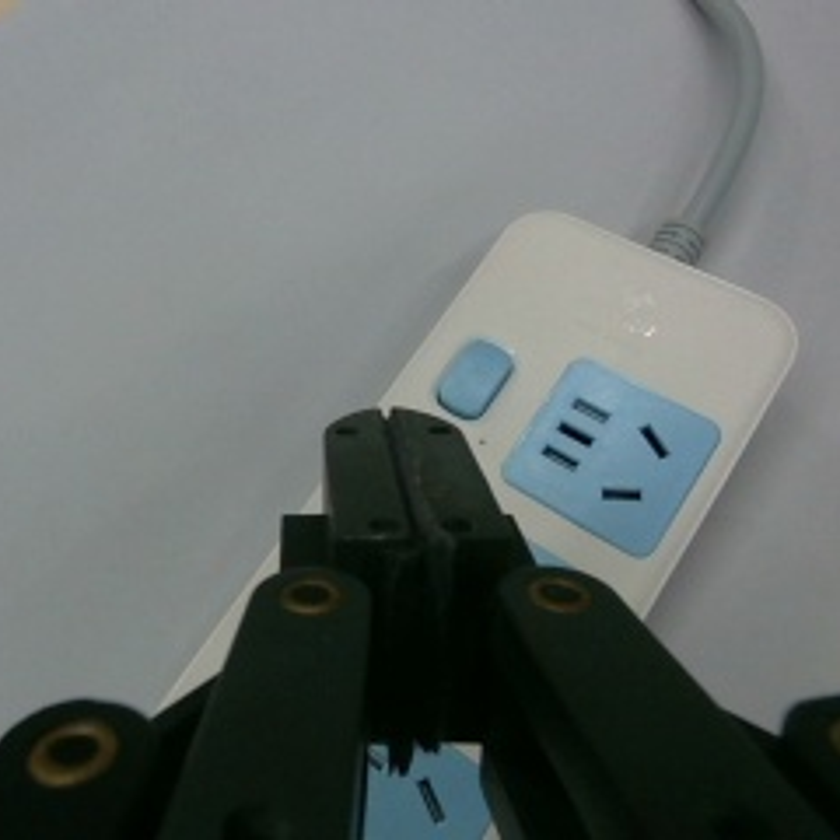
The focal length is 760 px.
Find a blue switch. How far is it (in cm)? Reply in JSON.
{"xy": [481, 365], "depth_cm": 17.3}
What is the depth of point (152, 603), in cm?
19.9
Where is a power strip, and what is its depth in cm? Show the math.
Position in the image: (600, 362)
Edges: (450, 312), (725, 473)
Span in pixels = √((725 − 450)² + (473 − 312)²) = 319 px
Real span ≈ 6.9 cm
Depth = focal length × real span / span in pixels = 760 × 6.9 / 319 = 16.4 cm
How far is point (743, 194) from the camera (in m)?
0.214
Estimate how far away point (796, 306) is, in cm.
19.8
